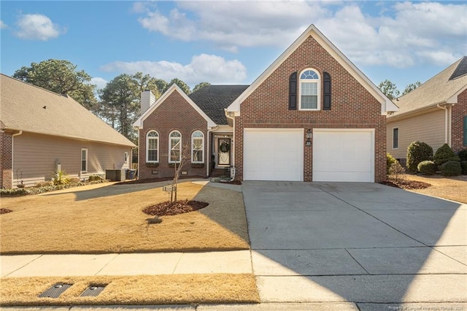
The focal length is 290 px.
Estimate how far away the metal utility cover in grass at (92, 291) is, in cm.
384.8
